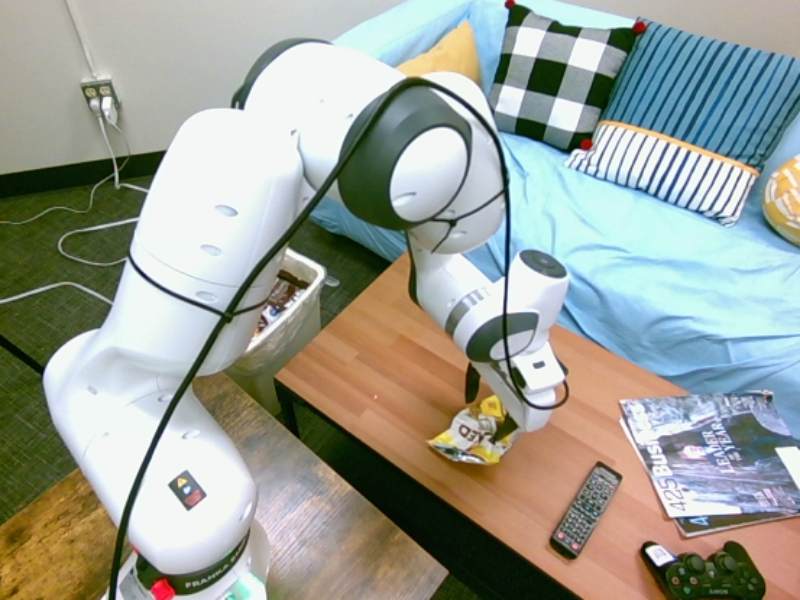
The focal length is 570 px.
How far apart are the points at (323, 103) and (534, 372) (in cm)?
54.3
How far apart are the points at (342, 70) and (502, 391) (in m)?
0.612
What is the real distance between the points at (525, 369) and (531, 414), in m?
0.068
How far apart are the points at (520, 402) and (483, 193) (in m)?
0.431
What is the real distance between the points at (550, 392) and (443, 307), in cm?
21.2
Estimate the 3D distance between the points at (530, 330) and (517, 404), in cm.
16.5
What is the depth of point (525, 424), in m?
0.837
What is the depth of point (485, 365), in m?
0.916
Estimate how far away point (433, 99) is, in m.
0.390
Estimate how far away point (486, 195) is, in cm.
52.9
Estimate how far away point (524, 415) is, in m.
0.839
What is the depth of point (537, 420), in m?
0.827
